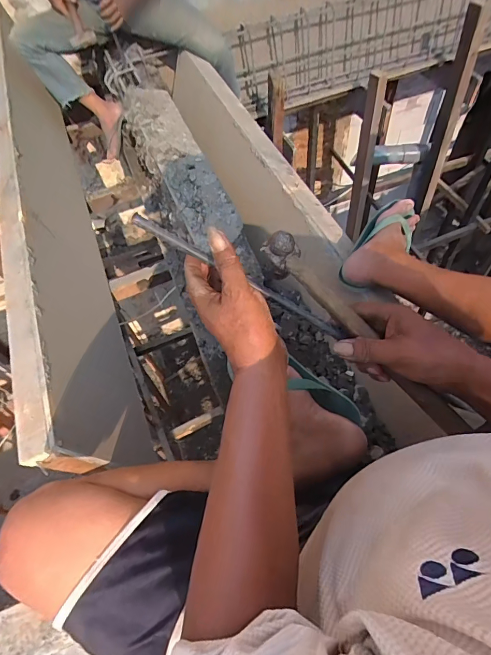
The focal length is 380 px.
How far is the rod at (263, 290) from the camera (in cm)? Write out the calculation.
Opposite edges: (131, 216), (342, 338)
Actual size ≈ 26.6 cm
Size in the image = √((342 − 131)² + (338 − 216)²) = 244 px
Distance from the camera = focal length × actual size ÷ size in the image = 380 × 26.6 ÷ 244 = 41.4 cm
